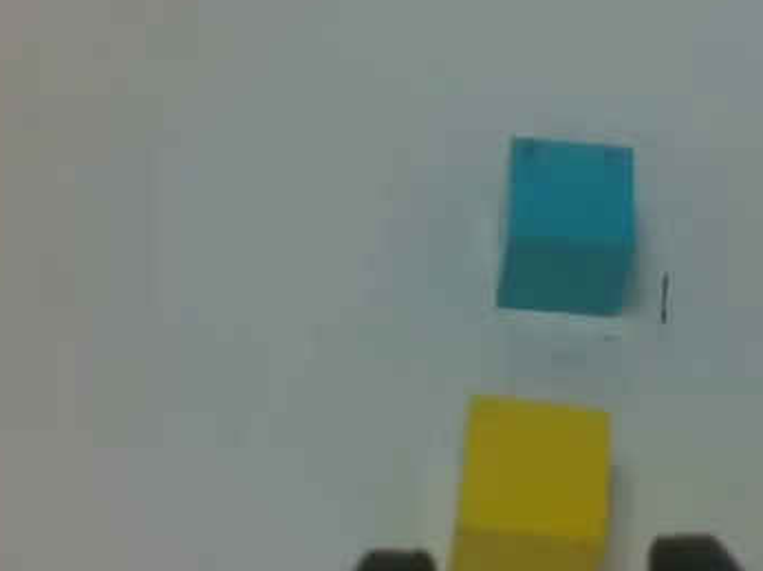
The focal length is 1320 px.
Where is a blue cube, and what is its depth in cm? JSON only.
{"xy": [567, 221], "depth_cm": 41.1}
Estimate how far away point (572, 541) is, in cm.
35.3
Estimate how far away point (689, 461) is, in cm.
40.2
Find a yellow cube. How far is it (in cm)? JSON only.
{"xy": [532, 490], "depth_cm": 35.6}
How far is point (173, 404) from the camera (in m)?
0.40
